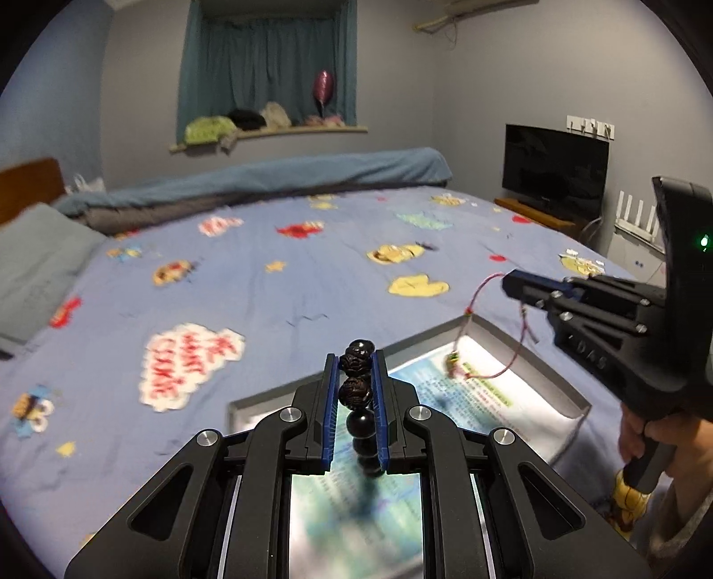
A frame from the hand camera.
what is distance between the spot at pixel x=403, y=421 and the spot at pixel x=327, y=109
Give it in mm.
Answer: 2892 millimetres
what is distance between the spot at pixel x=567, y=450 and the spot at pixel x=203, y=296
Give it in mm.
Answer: 555 millimetres
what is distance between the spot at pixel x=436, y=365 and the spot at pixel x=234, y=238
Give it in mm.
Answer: 600 millimetres
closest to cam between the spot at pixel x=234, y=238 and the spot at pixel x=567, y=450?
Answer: the spot at pixel x=567, y=450
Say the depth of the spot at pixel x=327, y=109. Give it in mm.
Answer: 2260 millimetres
